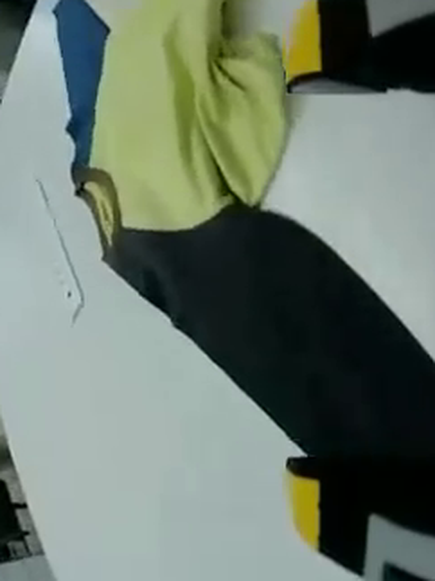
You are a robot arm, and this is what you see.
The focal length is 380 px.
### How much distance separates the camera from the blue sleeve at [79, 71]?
approx. 18.9 inches

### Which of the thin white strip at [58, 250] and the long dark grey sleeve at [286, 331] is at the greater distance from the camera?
the thin white strip

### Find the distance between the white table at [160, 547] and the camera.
approx. 14.9 inches

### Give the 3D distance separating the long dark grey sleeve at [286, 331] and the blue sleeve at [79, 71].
approx. 19.2 inches

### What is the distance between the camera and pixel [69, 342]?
approx. 20.6 inches

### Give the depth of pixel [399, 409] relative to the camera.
approx. 8.3 inches

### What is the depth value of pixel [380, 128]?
approx. 8.4 inches

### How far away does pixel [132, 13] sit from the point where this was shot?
approx. 14.2 inches

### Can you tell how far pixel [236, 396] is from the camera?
approx. 12.0 inches

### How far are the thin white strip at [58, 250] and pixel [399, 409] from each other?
approx. 20.0 inches

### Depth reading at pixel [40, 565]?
approx. 59.7 inches

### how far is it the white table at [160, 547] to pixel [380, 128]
approx. 18.5 inches

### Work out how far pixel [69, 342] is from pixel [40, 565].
approx. 74.4 inches

